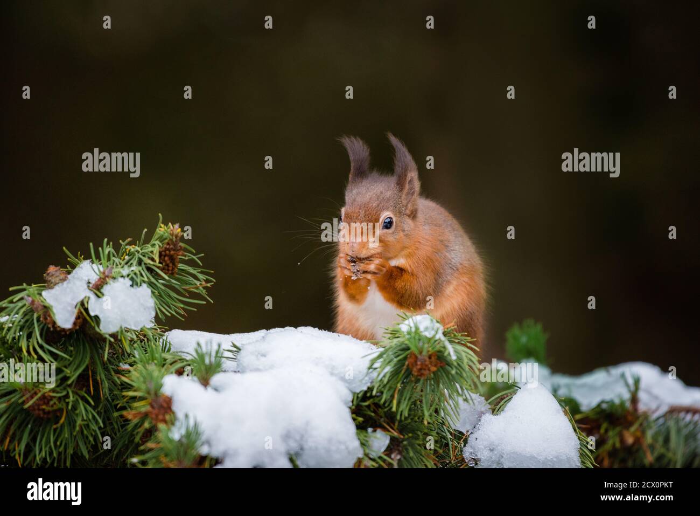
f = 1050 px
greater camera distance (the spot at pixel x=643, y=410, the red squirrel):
The red squirrel
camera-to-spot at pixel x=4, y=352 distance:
49.0 centimeters
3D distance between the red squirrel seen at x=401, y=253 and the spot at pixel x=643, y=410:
27.7 centimeters
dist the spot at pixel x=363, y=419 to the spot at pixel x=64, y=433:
13.6 centimeters
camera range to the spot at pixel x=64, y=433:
47.7 centimeters
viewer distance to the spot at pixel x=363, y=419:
47.6 centimeters
